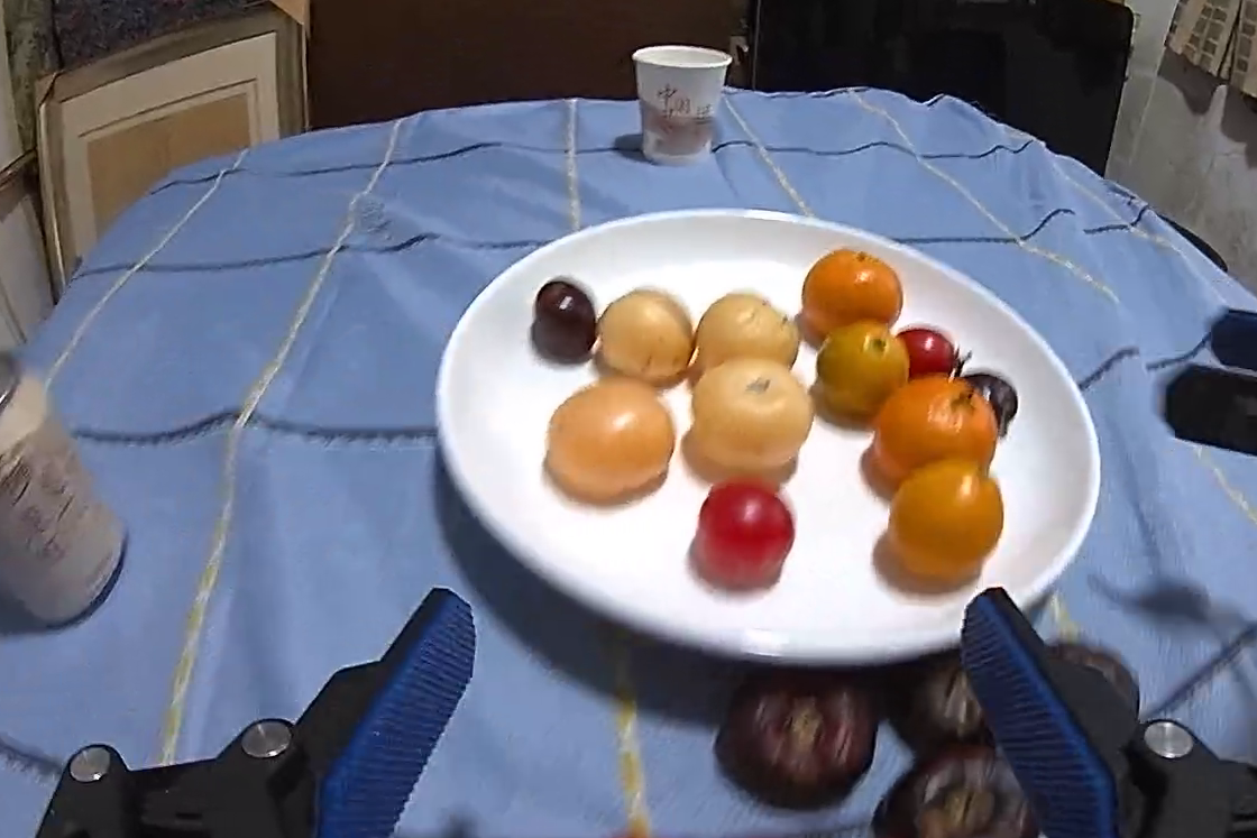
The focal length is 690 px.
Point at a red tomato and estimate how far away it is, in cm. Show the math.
Location: (744, 533)
Edge pixels: (696, 528), (791, 548)
Span in pixels = sqrt((791 - 696)^2 + (548 - 528)^2) = 97 px
Actual span ≈ 2.9 cm
Depth = focal length * actual span / span in pixels = 690 * 2.9 / 97 = 20.6 cm
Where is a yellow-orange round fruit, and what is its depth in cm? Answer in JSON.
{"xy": [942, 517], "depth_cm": 20.2}
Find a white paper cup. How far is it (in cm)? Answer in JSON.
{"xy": [681, 103], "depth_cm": 46.9}
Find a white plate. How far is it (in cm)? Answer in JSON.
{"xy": [498, 373], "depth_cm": 26.3}
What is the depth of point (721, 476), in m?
0.252
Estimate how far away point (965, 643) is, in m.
0.112
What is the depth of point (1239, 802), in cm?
5.4
